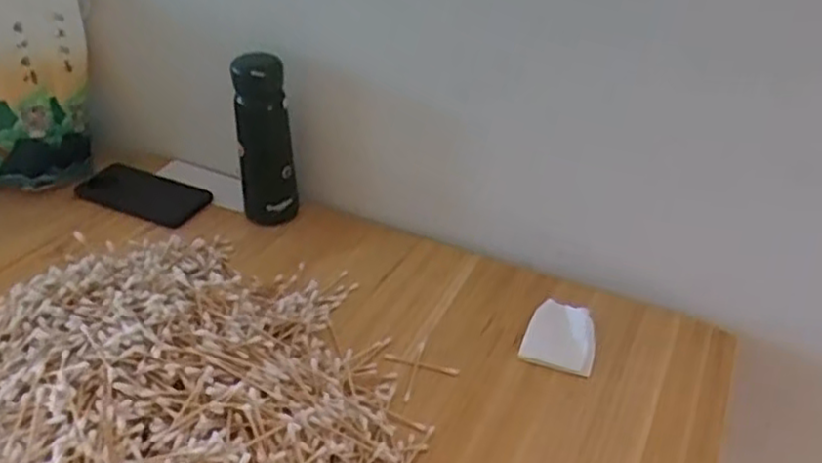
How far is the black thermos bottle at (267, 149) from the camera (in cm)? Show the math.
Edge pixels: (256, 51), (273, 225)
Physical size parallel to the image plane: about 18.4 cm
Size in pixels = sqrt((273 - 256)^2 + (225 - 51)^2) = 175 px
Focal length: about 710 px
Depth = focal length * physical size / size in pixels = 710 * 18.4 / 175 = 74.7 cm
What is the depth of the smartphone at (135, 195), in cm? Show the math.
Edge pixels: (74, 188), (212, 199)
Physical size parallel to the image plane: about 16.1 cm
Size in pixels = sqrt((212 - 74)^2 + (199 - 188)^2) = 138 px
Depth = focal length * physical size / size in pixels = 710 * 16.1 / 138 = 82.8 cm
